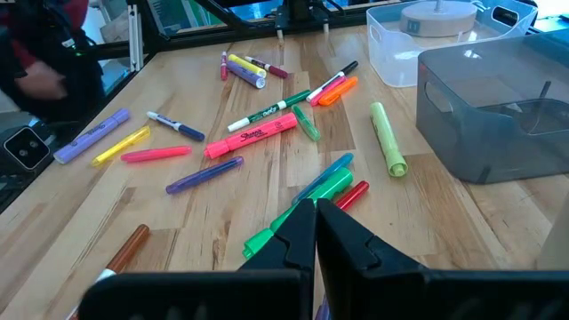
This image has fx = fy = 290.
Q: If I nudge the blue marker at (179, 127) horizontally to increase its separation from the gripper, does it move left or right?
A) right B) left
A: B
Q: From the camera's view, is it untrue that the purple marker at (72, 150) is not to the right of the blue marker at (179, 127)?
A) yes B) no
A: B
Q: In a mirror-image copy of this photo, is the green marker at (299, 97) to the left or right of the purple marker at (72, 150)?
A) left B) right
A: A
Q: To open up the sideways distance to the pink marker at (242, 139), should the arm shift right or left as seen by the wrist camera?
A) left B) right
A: B
